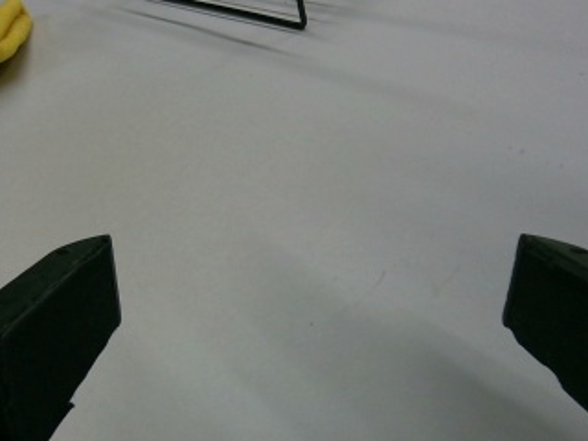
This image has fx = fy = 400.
- How much distance lies between the yellow cloth @ [8, 28] and the spot at pixel [41, 208], point to point?
- 23.8 centimeters.
- I'm wondering how far the spot at pixel [107, 252] is from the spot at pixel [186, 412].
- 7.3 centimeters.
- Identify whichever of the yellow cloth @ [8, 28] and the spot at pixel [300, 54] lies farther from the camera.
- The yellow cloth @ [8, 28].
